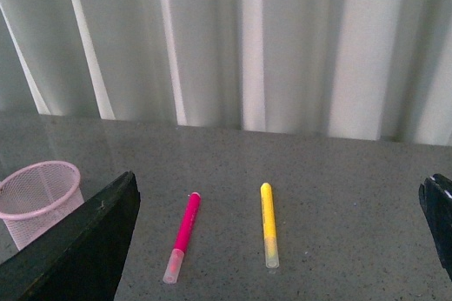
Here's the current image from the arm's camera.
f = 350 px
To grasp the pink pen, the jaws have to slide left.
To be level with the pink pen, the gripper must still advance 18.8 centimeters.
